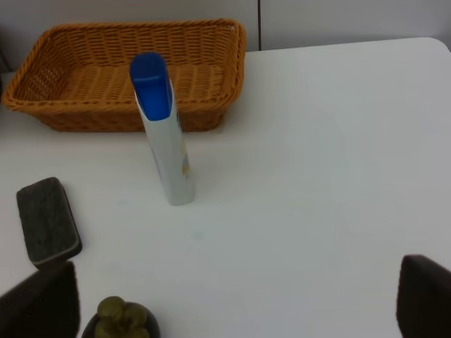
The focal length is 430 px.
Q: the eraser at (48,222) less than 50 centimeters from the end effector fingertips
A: yes
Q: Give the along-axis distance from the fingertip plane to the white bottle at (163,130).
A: 26.8 centimeters
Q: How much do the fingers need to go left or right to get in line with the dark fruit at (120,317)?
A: 7.7 centimeters to the left
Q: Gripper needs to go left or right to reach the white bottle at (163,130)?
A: left
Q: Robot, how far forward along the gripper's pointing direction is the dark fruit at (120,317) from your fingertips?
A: 15.8 centimeters
